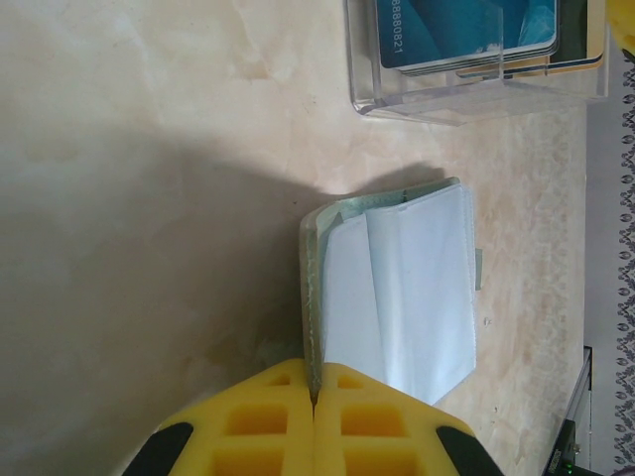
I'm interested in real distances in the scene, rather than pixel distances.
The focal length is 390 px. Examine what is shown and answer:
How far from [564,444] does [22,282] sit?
1.883 feet

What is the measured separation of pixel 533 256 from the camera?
1.133 feet

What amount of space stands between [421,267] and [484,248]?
12.3cm

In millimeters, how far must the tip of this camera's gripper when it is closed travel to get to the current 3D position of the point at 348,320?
28

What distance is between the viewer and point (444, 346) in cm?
16.3

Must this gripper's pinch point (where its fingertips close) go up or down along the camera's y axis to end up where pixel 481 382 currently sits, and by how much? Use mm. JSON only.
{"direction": "down", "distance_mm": 59}

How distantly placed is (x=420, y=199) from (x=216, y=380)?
9.7 cm

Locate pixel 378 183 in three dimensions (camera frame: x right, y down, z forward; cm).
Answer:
(2.7, -2.3, 15.5)

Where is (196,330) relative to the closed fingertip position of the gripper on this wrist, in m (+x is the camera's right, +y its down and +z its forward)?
(-0.029, -0.012, 0.003)

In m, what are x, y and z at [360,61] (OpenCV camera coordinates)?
(0.018, -0.065, 0.140)

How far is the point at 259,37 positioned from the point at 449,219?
105 mm

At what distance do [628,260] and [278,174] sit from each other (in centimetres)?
70.1

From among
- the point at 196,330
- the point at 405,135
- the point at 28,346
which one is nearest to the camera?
the point at 28,346

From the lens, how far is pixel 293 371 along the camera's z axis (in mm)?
85

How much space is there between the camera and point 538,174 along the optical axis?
352 mm

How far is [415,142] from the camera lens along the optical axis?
17.7 centimetres

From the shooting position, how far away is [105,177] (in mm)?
80

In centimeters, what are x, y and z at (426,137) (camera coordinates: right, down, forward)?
(5.4, -4.9, 18.4)

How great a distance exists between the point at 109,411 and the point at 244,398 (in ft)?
0.11

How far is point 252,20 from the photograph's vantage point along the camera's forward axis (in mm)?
106

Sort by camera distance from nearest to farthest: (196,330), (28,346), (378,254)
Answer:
(28,346), (196,330), (378,254)

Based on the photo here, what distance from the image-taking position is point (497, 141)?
263mm

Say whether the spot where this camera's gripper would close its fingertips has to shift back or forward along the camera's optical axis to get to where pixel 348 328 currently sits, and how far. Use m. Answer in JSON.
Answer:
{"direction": "forward", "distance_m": 0.024}

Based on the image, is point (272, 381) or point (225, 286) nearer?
point (272, 381)

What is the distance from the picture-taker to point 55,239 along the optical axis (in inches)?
2.89

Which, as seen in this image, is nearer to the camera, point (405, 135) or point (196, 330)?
point (196, 330)

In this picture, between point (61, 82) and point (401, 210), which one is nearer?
point (61, 82)
